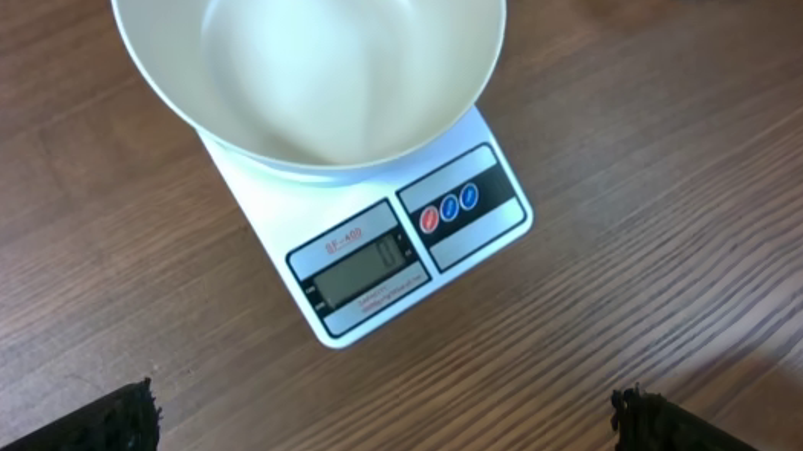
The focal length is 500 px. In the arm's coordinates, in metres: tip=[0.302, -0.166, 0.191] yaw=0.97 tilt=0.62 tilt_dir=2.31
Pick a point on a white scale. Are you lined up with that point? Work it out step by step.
White scale: pixel (372, 239)
Where the gripper would land, going straight down: (341, 347)
Offset right in the picture ≈ 0.015 m
Offset up in the picture ≈ 0.061 m
Picture right, in the arm's axes = (cos(yaw), sin(yaw)) = (cos(0.97), sin(0.97)) = (0.565, 0.825)
Picture up, in the arm's axes = (-sin(yaw), cos(yaw)) = (-0.825, 0.565)
Move = offset right * picture right + offset up * picture up = 0.015 * (0.565, 0.825) + 0.061 * (-0.825, 0.565) = (-0.042, 0.047) m
New position = tip + move = (0.302, -0.166) + (-0.042, 0.047) = (0.260, -0.119) m
Length of the move = sqrt((-0.042)^2 + 0.047^2) = 0.063 m
Lined up (within 0.02 m)? 0.063 >= 0.02, so no
